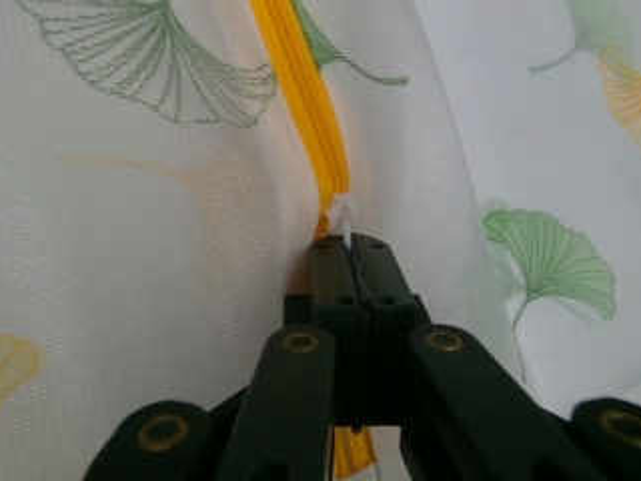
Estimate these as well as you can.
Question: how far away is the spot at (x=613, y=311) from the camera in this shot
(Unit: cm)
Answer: about 16.6 cm

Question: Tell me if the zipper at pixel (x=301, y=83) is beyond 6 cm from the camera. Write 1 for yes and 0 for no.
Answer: 1

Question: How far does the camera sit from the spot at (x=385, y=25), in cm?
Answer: about 12.8 cm

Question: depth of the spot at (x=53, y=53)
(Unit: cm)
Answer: about 11.5 cm

